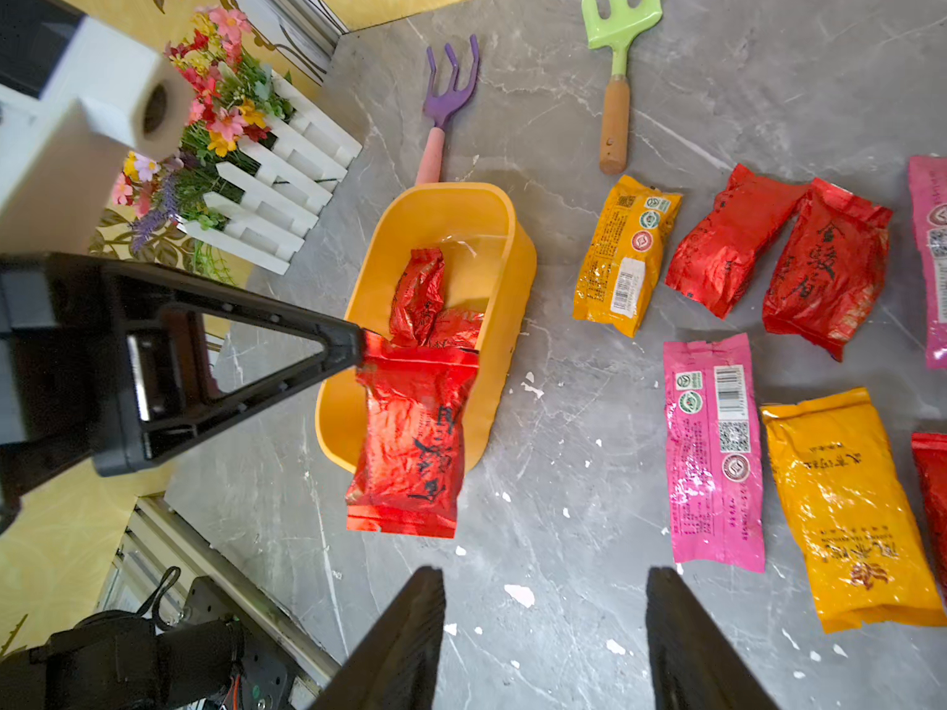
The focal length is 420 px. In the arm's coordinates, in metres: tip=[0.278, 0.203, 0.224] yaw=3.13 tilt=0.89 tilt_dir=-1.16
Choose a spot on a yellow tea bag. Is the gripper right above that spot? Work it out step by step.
Yellow tea bag: at (843, 497)
Going straight down, the gripper lands at: (681, 536)
Offset right in the picture: about 0.086 m
Offset up in the picture: about 0.022 m
Picture right, in the arm's axes = (cos(yaw), sin(yaw)) = (cos(3.13), sin(3.13)) = (-1.000, 0.012)
Picture up, in the arm's axes = (-sin(yaw), cos(yaw)) = (-0.012, -1.000)
Move = offset right * picture right + offset up * picture up = 0.086 * (-1.000, 0.012) + 0.022 * (-0.012, -1.000) = (-0.086, -0.021) m
Goal = tip + move = (0.278, 0.203) + (-0.086, -0.021) = (0.192, 0.182) m
Distance to move = sqrt((-0.086)^2 + (-0.021)^2) = 0.089 m
Lined up (within 0.02 m)? 0.089 >= 0.02, so no
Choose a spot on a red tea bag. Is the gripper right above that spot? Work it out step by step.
Red tea bag: at (711, 268)
Going straight down, the gripper lands at: (681, 536)
Offset right in the picture: about 0.038 m
Offset up in the picture: about 0.164 m
Picture right, in the arm's axes = (cos(yaw), sin(yaw)) = (cos(3.13), sin(3.13)) = (-1.000, 0.012)
Picture up, in the arm's axes = (-sin(yaw), cos(yaw)) = (-0.012, -1.000)
Move = offset right * picture right + offset up * picture up = 0.038 * (-1.000, 0.012) + 0.164 * (-0.012, -1.000) = (-0.040, -0.164) m
Goal = tip + move = (0.278, 0.203) + (-0.040, -0.164) = (0.238, 0.039) m
Distance to move = sqrt((-0.040)^2 + (-0.164)^2) = 0.169 m
Lined up (within 0.02 m)? 0.169 >= 0.02, so no
